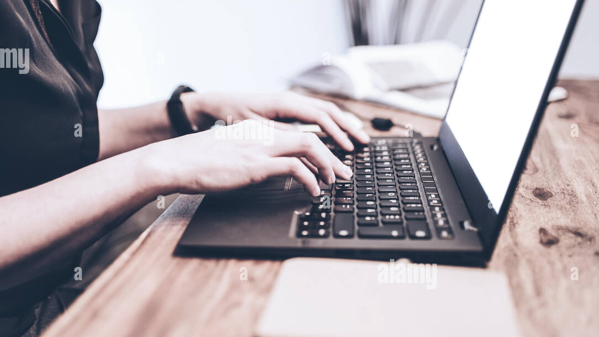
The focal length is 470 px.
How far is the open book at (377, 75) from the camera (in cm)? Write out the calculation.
Opposite edges: (294, 77), (446, 110)
Actual size ≈ 33.0 cm
Apparent size = √((446 − 294)² + (110 − 77)²) = 156 px
Depth = focal length × actual size / apparent size = 470 × 33.0 / 156 = 99.4 cm
